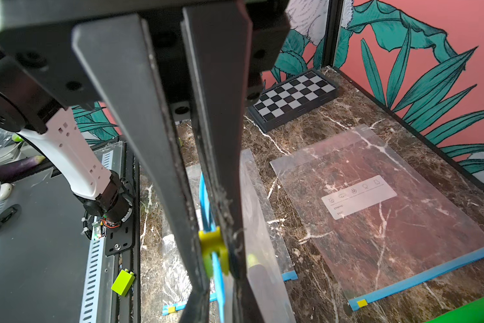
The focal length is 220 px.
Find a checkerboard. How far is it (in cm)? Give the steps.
Position in the image: (306, 91)
Edge pixels: (252, 118), (327, 81)
Size in the image = √((327 − 252)² + (118 − 81)²) = 84 px
Physical size ≈ 24.5 cm
Depth = focal length × physical size ÷ size in the image = 220 × 24.5 ÷ 84 = 64.2 cm
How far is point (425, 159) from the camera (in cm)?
47.6
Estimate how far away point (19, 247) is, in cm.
58.9
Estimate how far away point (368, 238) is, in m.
0.414
